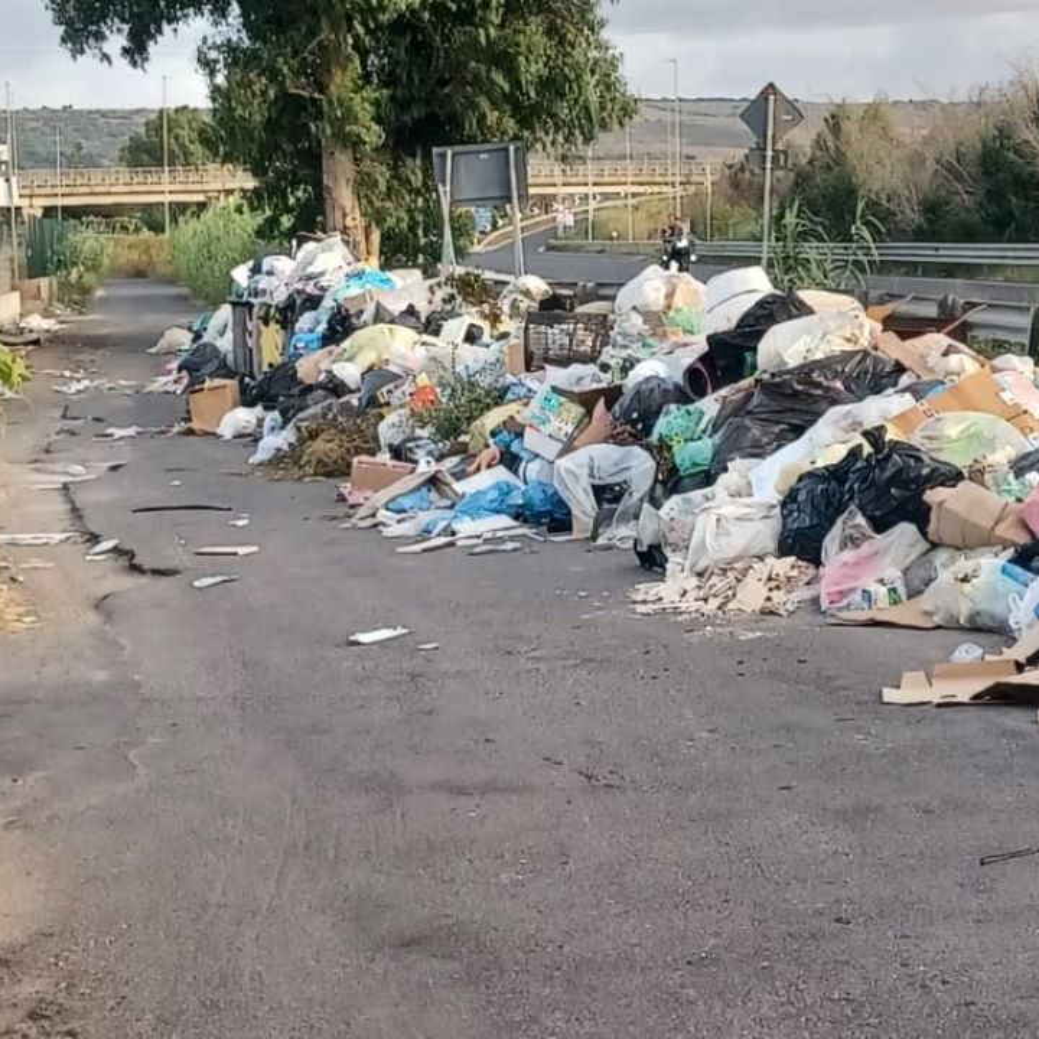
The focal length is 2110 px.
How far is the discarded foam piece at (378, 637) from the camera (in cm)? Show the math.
Endpoints: (348, 641), (409, 630)
Physical size ≈ 29.0 cm
Size in pixels = sqrt((409 - 348)^2 + (641 - 630)^2) = 62 px
Depth = focal length * physical size / size in pixels = 2110 * 29.0 / 62 = 986.9 cm
